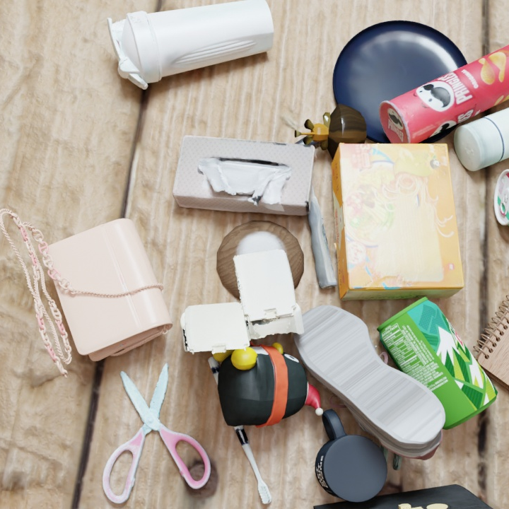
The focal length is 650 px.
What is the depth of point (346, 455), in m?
0.719
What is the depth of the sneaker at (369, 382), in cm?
76.7
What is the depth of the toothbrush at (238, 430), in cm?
78.7
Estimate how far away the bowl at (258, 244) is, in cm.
84.5
